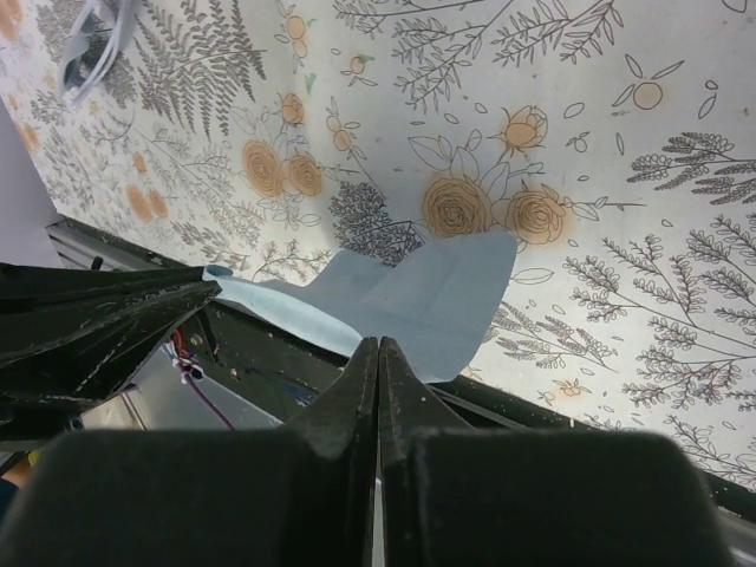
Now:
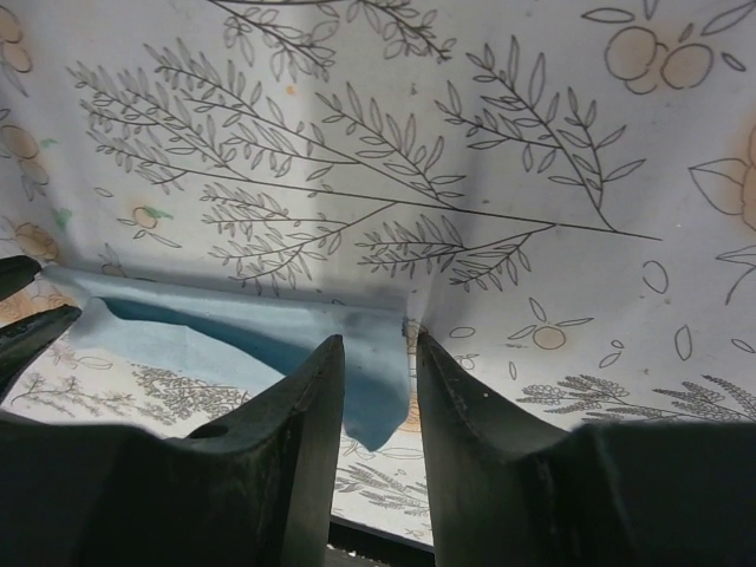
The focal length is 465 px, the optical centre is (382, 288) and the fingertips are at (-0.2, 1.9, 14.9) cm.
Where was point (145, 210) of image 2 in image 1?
[358, 58]
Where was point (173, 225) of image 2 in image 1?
[373, 65]
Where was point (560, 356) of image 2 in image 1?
[660, 114]
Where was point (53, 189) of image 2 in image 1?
[308, 59]
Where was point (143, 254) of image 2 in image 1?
[353, 99]
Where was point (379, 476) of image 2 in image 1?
[513, 313]
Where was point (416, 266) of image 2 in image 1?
[534, 50]
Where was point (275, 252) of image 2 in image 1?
[437, 68]
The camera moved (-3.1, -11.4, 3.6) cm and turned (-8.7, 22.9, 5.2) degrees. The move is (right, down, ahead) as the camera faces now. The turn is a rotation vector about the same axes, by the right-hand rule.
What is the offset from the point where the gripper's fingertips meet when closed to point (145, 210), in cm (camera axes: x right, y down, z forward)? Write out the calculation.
Same point in image 1: (358, 58)
Lens distortion: small
With the camera's turn undone = (358, 58) rotated by (8.7, -22.9, -5.2) degrees = (112, -63)
Shift in y = -63 - 210 = -273 px
Pixels from centre = -63 - 288 = -351 px
Depth = (focal length · move down - pixels from centre · move ahead) / shift = (465 · (-11.4) - (-351) · 3.6) / (-273) = (-5301 - (-1263.6)) / (-273) = -4037.4 / (-273) = 14.8 cm
Right of the camera = (x - centre x) · depth / focal length = (145 - 382) · 14.8 / 465 = -7.5 cm
Down from the camera = (y - centre y) · depth / focal length = (210 - 288) · 14.8 / 465 = -2.5 cm
From the fingertips = (right, down, depth) - fingertips = (-7.5, -2.5, 14.8) - (-0.2, 1.9, 14.9) = (-7.3, -4.4, -0.1) cm
Between the fingers? no
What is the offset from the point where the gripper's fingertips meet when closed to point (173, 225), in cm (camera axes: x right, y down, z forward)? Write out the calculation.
Same point in image 1: (373, 65)
Lens distortion: small
With the camera's turn undone = (373, 65) rotated by (8.7, -22.9, -5.2) degrees = (134, -50)
Shift in y = -50 - 225 = -275 px
Pixels from centre = -50 - 288 = -338 px
Depth = (focal length · move down - pixels from centre · move ahead) / shift = (465 · (-11.4) - (-338) · 3.6) / (-275) = (-5301 - (-1216.8)) / (-275) = -4084.2 / (-275) = 14.9 cm
Right of the camera = (x - centre x) · depth / focal length = (173 - 382) · 14.9 / 465 = -6.7 cm
Down from the camera = (y - centre y) · depth / focal length = (225 - 288) · 14.9 / 465 = -2.0 cm
From the fingertips = (right, down, depth) - fingertips = (-6.7, -2.0, 14.9) - (-0.2, 1.9, 14.9) = (-6.5, -3.9, 0.0) cm
Between the fingers? no
